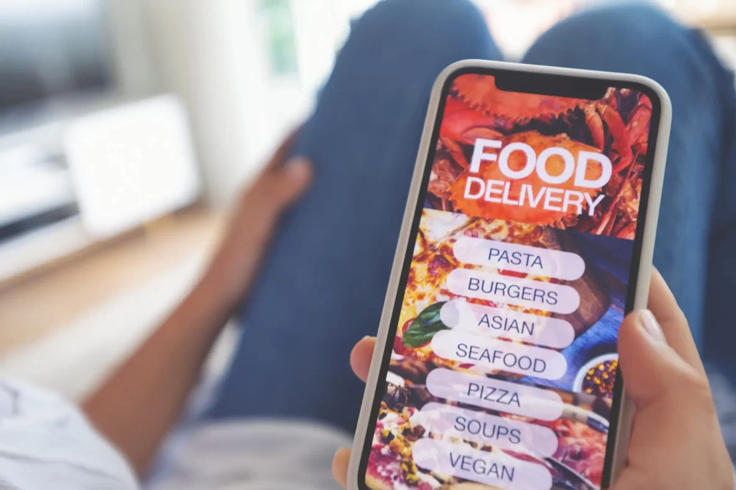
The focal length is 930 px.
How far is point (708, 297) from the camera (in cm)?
30.7
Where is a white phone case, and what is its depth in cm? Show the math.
Position in the image: (409, 218)
Opposite edges: (350, 489), (627, 74)
Apparent size = √((627 − 350)² + (489 − 74)²) = 499 px
Actual size ≈ 14.8 cm
Depth = focal length × actual size / apparent size = 930 × 14.8 / 499 = 27.6 cm
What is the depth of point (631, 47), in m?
0.32
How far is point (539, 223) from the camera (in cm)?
26.7
